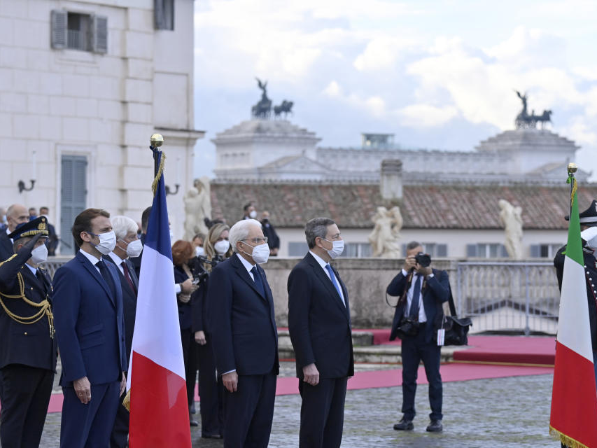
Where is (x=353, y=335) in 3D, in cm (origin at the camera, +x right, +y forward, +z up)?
(88, 3340, -177)

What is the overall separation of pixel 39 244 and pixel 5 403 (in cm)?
124

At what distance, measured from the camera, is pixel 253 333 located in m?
14.5

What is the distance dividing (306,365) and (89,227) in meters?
2.02

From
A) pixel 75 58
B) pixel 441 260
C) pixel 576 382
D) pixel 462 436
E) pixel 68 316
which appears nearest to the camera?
pixel 68 316

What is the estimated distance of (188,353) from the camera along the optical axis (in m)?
20.8

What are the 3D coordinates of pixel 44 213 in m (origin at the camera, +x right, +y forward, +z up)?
(-5.13, 42.59, 0.20)

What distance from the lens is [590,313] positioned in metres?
18.1

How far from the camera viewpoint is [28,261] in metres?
15.5

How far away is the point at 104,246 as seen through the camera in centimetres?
1387

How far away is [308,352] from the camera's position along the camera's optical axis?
14932mm

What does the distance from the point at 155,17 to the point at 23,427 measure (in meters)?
37.0

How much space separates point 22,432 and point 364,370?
50.0 ft

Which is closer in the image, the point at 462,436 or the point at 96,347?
the point at 96,347

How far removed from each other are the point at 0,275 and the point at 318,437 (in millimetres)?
2565

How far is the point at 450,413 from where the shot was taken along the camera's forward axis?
881 inches

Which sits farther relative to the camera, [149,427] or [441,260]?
[441,260]

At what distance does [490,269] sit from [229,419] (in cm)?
2509

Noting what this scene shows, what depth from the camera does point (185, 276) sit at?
20487mm

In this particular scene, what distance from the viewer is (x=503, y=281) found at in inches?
1549

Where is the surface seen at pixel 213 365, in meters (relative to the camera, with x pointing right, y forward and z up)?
(-0.82, 20.23, -1.36)

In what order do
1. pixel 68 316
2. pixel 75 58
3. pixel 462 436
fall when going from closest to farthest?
1. pixel 68 316
2. pixel 462 436
3. pixel 75 58

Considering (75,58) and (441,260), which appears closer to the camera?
(441,260)
